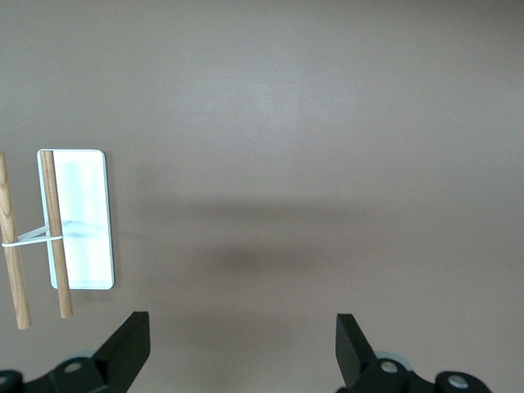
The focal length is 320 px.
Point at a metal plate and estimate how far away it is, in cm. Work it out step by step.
Pixel: (79, 168)
Opposite edges: (74, 150), (99, 289)
Apparent size = sqrt((99 - 74)**2 + (289 - 150)**2) = 141 px
Actual size ~ 23.7 cm
Distance from the camera = focal length * actual size / apparent size = 320 * 23.7 / 141 = 53.8 cm
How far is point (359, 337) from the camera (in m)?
0.125
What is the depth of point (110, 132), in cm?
50.7
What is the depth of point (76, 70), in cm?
49.1
